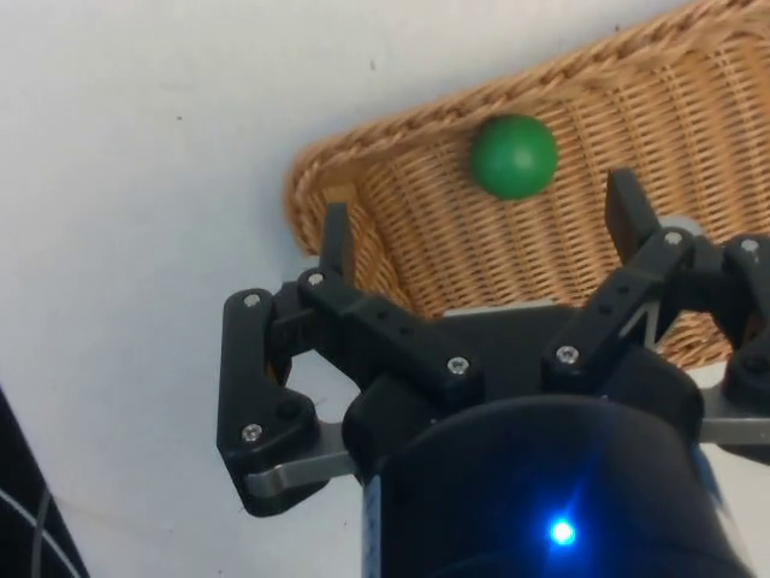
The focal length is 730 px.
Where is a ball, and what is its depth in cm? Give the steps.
Pixel: (511, 157)
Edges: (471, 157), (558, 157)
Apparent size = 558 − 471 = 87 px
True size ≈ 4.4 cm
Distance from the camera = focal length × true size ÷ apparent size = 730 × 4.4 ÷ 87 = 36.9 cm
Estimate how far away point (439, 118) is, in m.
0.346
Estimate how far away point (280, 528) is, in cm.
60.2
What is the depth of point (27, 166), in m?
0.439
